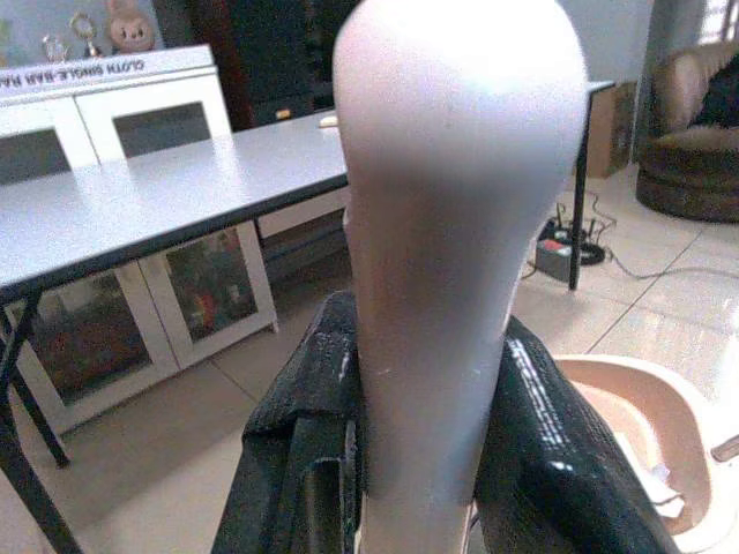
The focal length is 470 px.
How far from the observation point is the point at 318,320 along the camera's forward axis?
0.073 meters

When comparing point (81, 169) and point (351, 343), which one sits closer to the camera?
point (351, 343)

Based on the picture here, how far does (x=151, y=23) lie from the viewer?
130.1 centimetres

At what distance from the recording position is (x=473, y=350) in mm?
61

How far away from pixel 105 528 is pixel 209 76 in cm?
101.9

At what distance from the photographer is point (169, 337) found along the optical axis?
125.1 centimetres

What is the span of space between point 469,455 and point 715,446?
0.572 m

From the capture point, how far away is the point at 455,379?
0.206 ft

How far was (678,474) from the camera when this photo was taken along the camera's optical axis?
0.526 metres

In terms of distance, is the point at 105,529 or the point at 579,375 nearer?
the point at 579,375

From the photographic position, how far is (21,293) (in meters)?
0.512

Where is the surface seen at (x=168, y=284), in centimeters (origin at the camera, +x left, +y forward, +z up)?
(53.1, 121.3, -2.0)

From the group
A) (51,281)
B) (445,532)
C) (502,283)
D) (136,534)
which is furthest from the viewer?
(136,534)

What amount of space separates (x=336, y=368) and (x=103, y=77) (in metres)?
1.188

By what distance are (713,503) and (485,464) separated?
54.3cm

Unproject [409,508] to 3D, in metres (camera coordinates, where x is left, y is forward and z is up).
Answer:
(-0.006, 0.079, -0.039)

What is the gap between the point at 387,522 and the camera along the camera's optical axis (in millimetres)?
82

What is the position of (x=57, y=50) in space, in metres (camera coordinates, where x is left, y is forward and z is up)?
(0.777, 1.152, 0.555)

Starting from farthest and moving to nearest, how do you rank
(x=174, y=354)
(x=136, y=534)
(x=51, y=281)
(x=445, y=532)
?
(x=174, y=354)
(x=136, y=534)
(x=51, y=281)
(x=445, y=532)

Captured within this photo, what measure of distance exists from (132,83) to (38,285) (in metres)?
0.704

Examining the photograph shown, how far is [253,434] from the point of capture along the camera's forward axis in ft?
0.205

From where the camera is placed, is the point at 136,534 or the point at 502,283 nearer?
the point at 502,283

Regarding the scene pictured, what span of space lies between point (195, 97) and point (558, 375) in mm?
1252
